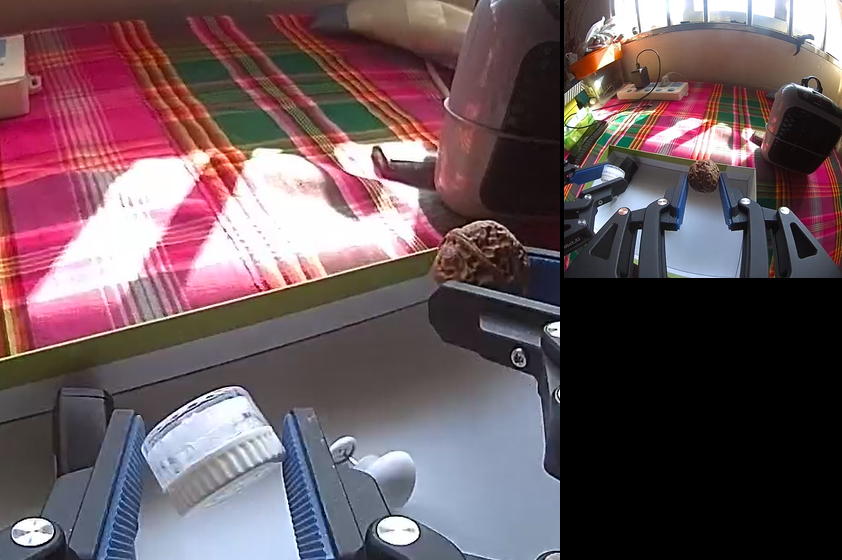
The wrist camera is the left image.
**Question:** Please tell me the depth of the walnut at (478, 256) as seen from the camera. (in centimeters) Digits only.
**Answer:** 14.8

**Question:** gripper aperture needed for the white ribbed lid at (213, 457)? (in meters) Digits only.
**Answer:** 0.025

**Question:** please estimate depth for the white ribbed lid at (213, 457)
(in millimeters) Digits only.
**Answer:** 103

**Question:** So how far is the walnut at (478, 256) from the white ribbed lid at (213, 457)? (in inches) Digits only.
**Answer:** 3.9

